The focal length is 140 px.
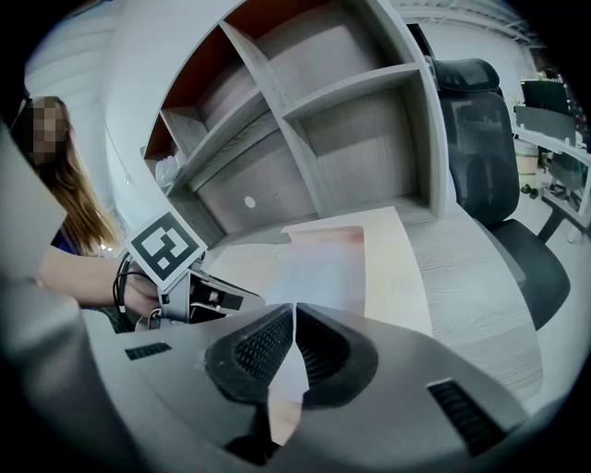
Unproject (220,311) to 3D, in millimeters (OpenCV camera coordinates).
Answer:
(-92, 92, 147)

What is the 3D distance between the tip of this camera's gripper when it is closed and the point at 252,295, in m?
0.10

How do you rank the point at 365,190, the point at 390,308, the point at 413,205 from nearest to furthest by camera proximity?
the point at 390,308
the point at 413,205
the point at 365,190

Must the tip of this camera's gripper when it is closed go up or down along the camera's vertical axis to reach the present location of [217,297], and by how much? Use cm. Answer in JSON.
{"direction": "down", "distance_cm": 2.1}

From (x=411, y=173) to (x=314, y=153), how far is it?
10.11 inches

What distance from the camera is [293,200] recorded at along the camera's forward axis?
0.46m

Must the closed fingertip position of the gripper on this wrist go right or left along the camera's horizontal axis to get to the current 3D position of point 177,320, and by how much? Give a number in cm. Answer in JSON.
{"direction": "left", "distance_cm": 11.9}

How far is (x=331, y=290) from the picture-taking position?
0.690ft

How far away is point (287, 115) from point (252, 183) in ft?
1.00

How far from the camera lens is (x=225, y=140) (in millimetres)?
346

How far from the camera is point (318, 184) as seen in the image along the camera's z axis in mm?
305

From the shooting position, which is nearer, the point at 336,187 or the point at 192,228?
the point at 336,187

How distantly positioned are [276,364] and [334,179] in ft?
1.32

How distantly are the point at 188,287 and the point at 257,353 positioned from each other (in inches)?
3.99

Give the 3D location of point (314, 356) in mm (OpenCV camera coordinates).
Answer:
(13, 83, 78)

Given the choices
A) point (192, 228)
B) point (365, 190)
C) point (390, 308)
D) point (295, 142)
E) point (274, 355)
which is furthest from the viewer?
point (192, 228)

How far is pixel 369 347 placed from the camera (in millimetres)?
47

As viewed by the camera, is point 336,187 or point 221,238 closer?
point 336,187

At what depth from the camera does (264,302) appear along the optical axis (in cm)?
20.9

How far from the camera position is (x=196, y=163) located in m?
0.38

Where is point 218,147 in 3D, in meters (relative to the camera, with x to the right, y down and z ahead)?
(-0.242, -0.281, 0.360)

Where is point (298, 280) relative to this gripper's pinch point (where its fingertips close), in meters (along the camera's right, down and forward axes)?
(0.013, 0.031, 0.153)

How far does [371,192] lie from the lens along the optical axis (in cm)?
35.4

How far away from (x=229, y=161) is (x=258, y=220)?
0.26m

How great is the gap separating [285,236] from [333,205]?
0.567 ft

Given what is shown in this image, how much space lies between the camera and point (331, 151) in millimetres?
322

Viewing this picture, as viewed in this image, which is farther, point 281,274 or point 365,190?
point 365,190
